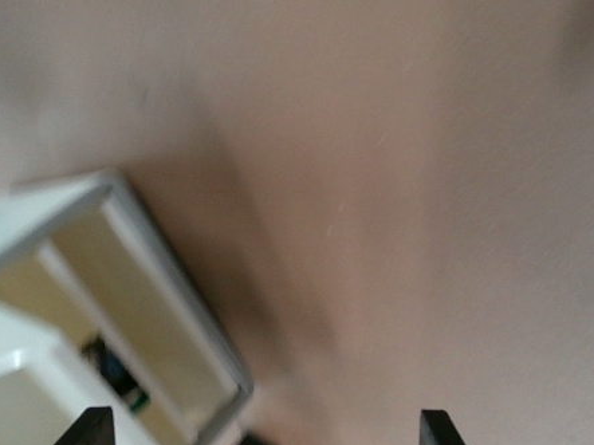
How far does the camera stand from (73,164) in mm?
519

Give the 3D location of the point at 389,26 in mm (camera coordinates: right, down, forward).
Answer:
(40, -85, 229)

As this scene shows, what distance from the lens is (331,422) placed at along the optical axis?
1.634ft

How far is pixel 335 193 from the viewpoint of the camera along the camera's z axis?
310 mm

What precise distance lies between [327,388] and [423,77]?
1.024 ft

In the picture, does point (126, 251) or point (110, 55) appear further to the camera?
point (126, 251)

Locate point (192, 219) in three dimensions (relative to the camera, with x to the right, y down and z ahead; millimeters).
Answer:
(-87, -2, 435)

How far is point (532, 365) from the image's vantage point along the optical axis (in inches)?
11.41

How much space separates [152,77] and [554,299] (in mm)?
283

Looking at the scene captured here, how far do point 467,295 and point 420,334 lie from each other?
58mm

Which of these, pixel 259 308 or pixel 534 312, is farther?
pixel 259 308

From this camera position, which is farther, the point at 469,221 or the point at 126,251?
the point at 126,251

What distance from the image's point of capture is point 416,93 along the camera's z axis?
23.9 cm

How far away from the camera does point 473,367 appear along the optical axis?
0.323m

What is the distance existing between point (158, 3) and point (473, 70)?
0.193m

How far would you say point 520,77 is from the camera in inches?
8.10

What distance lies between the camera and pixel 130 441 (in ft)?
1.120
